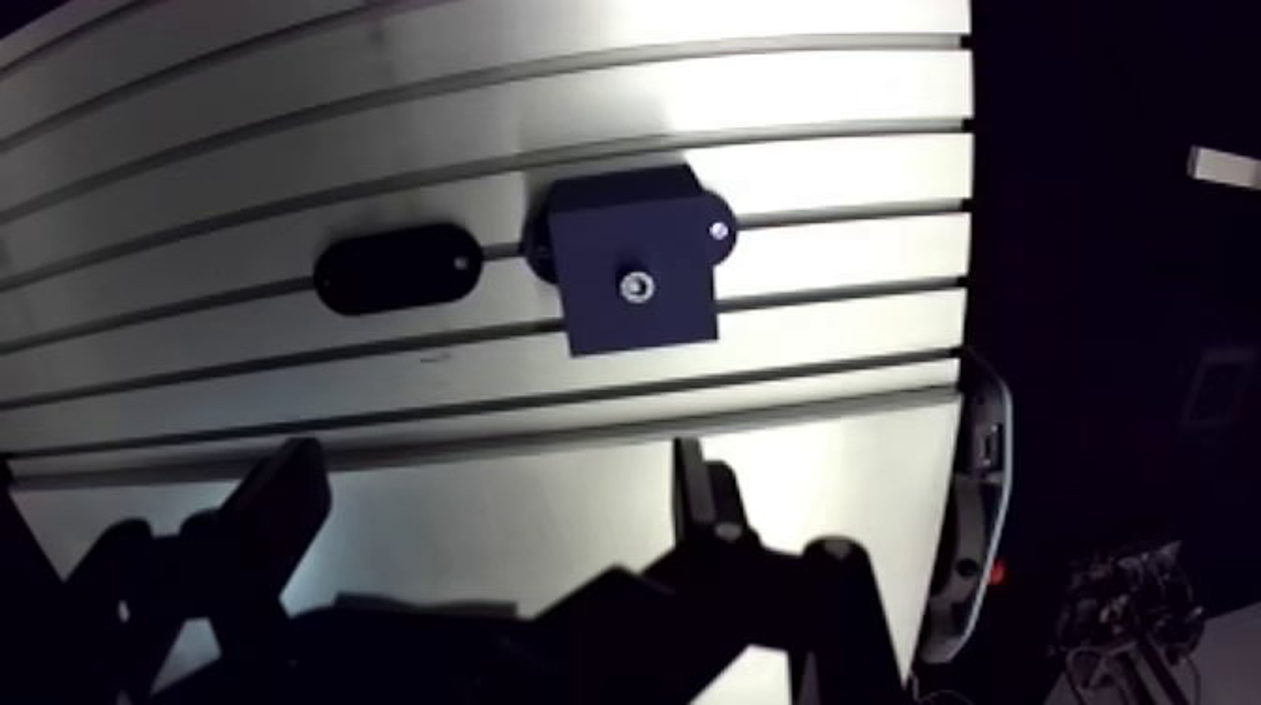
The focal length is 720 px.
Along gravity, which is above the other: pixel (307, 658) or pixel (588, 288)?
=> pixel (307, 658)
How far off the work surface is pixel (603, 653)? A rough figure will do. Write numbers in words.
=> thirty-three centimetres
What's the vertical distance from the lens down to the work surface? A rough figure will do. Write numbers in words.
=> thirty-nine centimetres
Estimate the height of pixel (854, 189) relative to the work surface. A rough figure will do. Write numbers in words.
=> zero centimetres
